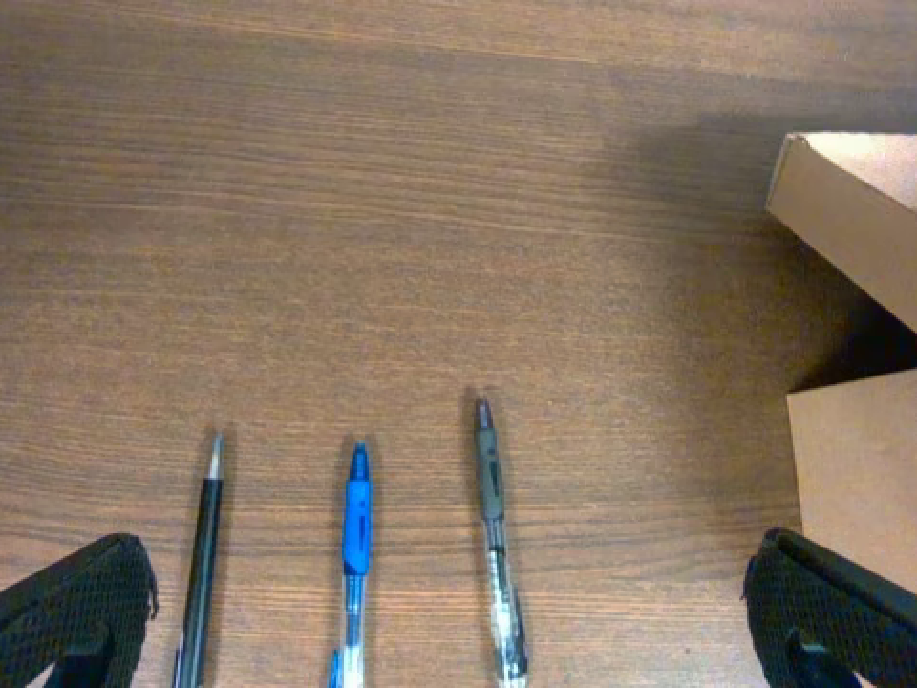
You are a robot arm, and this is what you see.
Sweeping a sheet leftward across the whole view, which ends up covered first: the blue pen at column 356, row 528 or the black pen at column 191, row 650? the blue pen
Going to the blue pen at column 356, row 528 after the grey pen at column 505, row 601, would the gripper head left or right? left
If a laser pointer's dot moved from the black pen at column 191, row 650 to the grey pen at column 505, row 601 on a screen displaying this picture, would it travel right or left? right
